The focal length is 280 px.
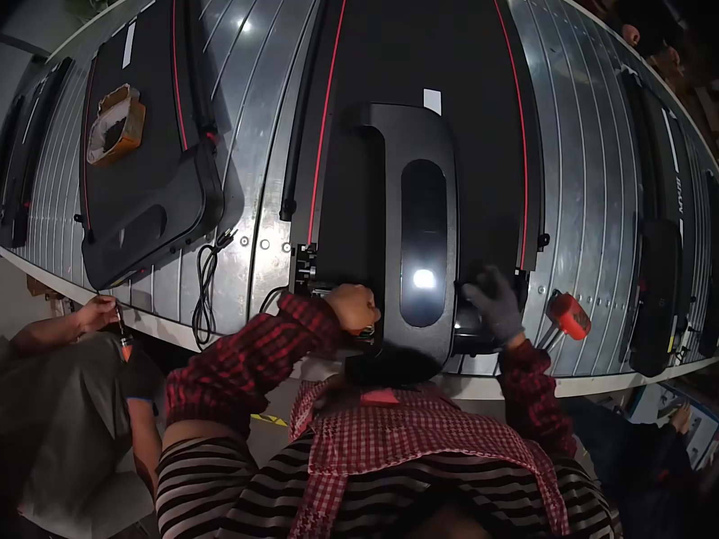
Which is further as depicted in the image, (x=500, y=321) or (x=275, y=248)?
(x=275, y=248)

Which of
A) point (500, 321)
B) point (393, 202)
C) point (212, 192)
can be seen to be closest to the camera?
point (500, 321)

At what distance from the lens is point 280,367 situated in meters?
0.308

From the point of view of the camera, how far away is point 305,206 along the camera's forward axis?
0.485 m

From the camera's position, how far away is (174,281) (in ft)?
1.901

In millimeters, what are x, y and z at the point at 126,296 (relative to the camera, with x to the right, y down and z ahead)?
(-672, 76, 584)

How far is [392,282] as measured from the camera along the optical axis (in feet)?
1.414

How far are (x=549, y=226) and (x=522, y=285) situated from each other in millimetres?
205

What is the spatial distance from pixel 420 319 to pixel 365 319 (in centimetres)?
11.6

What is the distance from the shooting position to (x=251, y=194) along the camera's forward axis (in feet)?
1.826

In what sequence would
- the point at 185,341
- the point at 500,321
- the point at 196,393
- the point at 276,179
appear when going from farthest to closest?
the point at 185,341
the point at 276,179
the point at 500,321
the point at 196,393

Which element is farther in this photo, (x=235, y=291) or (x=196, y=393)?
(x=235, y=291)

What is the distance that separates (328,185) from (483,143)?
1.013 ft

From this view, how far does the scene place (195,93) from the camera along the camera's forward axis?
1.500 ft

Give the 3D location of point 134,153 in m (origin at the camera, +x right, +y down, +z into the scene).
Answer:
(-0.548, -0.294, 0.466)

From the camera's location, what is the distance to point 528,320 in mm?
580

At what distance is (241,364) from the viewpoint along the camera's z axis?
27.9cm

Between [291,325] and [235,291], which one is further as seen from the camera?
[235,291]

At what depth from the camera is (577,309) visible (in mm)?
495

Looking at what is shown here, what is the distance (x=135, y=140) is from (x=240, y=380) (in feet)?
1.955

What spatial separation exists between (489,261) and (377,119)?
0.321 meters

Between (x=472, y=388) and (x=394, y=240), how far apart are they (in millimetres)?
430

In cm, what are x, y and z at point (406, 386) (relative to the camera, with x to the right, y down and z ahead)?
(8.7, 21.2, 46.4)
